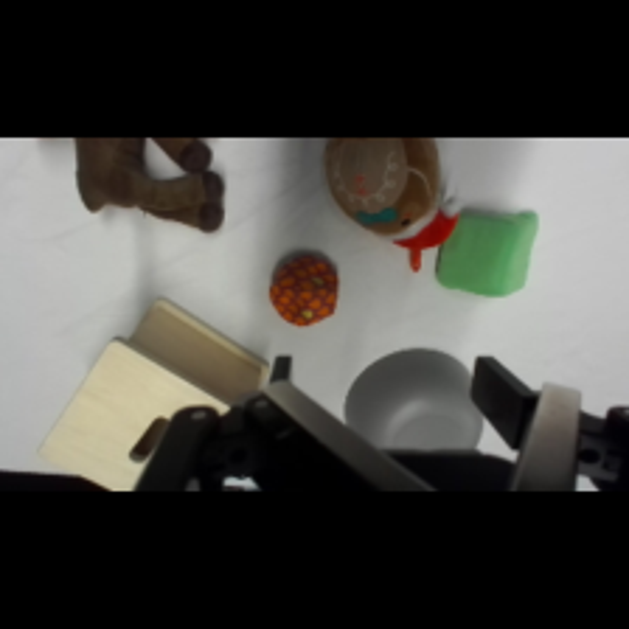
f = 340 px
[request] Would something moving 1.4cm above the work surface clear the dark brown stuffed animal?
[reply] no
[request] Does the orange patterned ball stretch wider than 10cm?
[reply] no
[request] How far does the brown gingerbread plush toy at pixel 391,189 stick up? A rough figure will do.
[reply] approx. 8cm
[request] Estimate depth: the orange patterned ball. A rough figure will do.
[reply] approx. 33cm
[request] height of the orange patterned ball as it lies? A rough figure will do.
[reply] approx. 5cm
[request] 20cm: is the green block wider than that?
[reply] no
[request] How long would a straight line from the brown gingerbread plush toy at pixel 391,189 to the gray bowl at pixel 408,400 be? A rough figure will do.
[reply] approx. 25cm
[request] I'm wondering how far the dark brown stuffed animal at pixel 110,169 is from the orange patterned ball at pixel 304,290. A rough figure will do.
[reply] approx. 20cm
